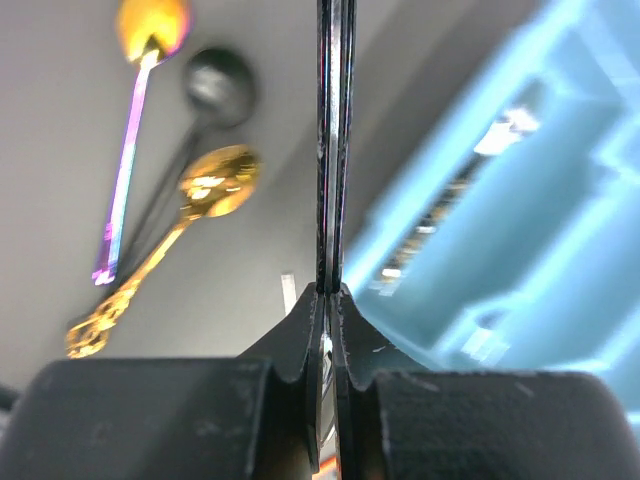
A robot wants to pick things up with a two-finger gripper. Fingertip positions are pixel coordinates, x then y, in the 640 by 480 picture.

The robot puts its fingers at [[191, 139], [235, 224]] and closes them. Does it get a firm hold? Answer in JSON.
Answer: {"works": true}

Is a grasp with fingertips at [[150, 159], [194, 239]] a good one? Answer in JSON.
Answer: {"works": false, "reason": "slips"}

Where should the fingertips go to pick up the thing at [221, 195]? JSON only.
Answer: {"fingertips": [[194, 141], [234, 221]]}

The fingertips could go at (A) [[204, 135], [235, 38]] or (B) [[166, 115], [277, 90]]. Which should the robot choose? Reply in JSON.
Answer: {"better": "B", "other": "slips"}

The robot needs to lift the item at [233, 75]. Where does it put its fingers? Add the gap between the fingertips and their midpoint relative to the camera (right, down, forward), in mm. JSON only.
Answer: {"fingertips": [[167, 88], [269, 87]], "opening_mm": 67, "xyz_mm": [-71, -103, 263]}

